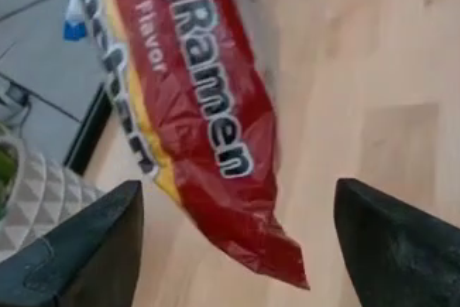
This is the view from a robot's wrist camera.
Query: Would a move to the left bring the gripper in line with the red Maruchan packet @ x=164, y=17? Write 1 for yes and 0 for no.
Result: 1
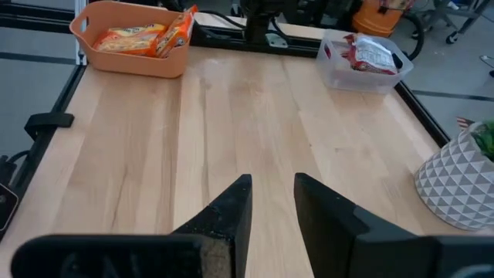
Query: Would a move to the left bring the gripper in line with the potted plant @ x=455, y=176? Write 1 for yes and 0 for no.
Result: 0
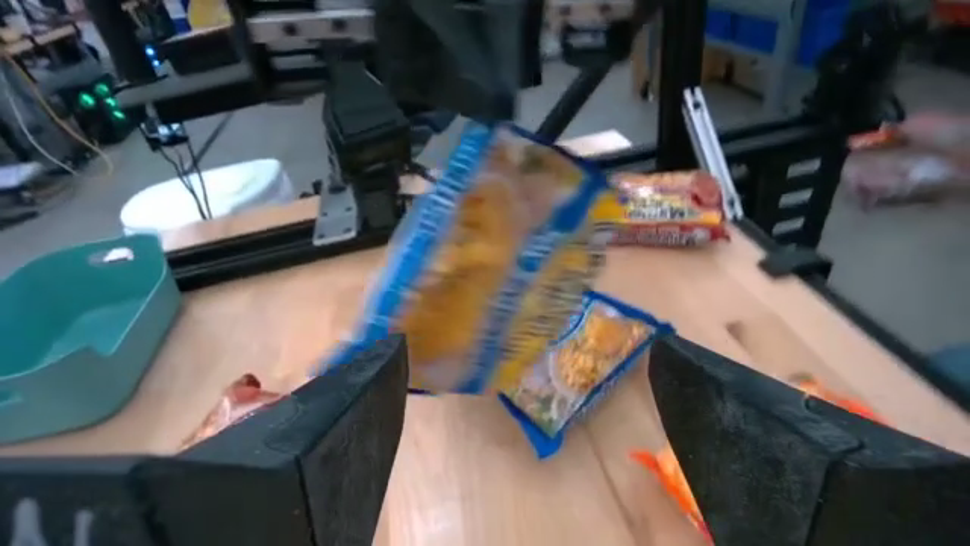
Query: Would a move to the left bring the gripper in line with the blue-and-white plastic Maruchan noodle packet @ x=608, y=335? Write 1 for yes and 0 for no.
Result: 0
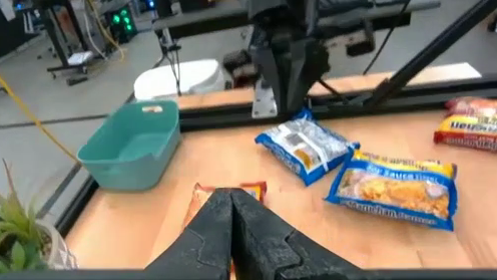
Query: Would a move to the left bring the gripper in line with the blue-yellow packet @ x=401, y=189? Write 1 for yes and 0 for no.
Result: 0
